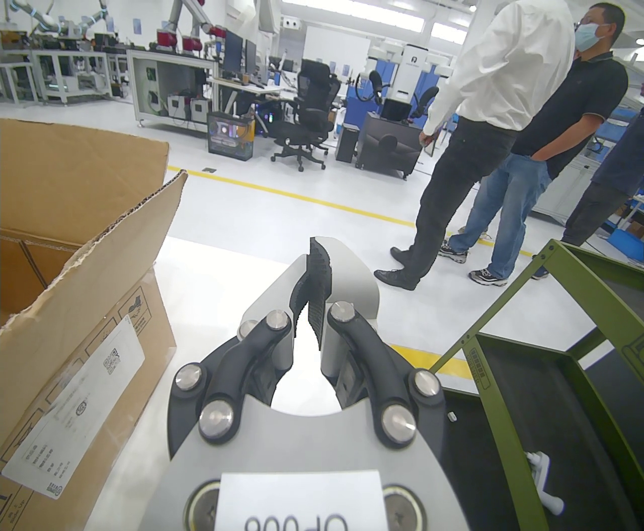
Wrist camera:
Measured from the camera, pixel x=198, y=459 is 5.4 cm away.
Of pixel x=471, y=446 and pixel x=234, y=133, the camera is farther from pixel x=234, y=133.
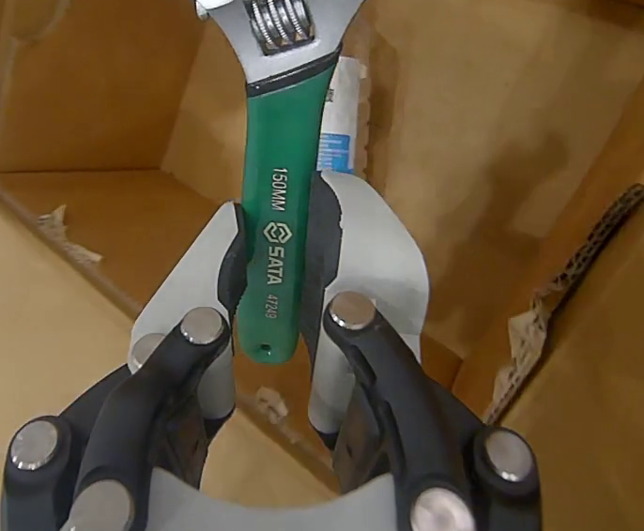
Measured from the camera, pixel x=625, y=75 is 23.8 cm away.
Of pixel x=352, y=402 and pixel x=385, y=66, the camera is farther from pixel x=385, y=66.
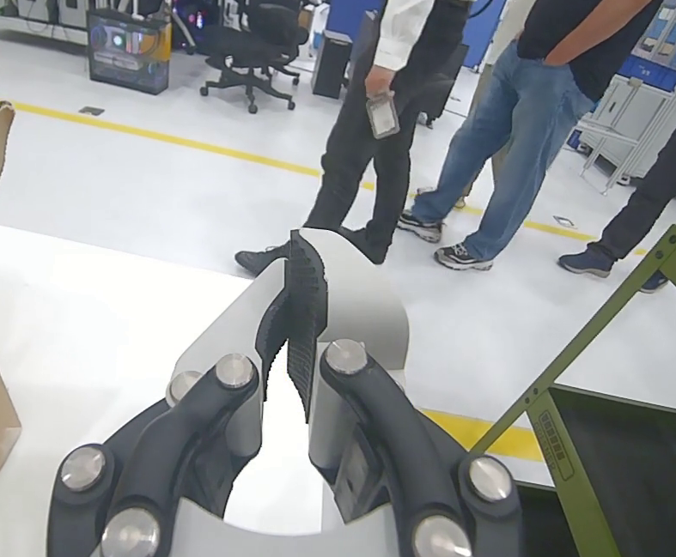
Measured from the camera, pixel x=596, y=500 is 57.4 cm away.
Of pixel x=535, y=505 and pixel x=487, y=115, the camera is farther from pixel x=487, y=115.
